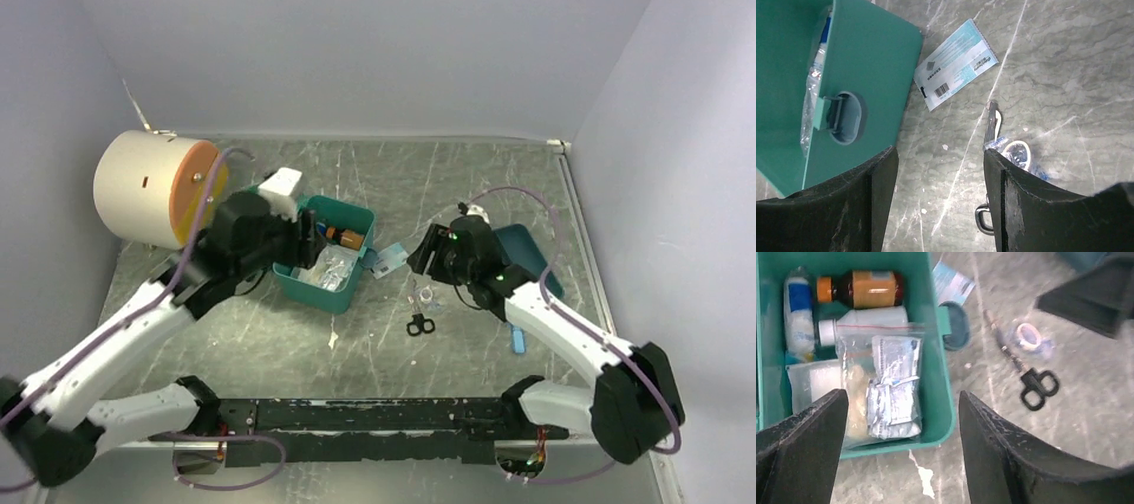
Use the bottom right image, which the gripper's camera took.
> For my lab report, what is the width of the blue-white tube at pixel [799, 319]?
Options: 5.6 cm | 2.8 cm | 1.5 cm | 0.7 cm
2.8 cm
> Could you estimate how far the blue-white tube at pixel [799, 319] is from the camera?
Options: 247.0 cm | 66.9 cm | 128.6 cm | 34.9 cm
34.9 cm
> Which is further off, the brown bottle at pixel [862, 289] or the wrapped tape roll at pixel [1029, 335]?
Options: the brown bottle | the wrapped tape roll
the wrapped tape roll
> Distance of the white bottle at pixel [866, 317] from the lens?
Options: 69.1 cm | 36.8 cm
36.8 cm
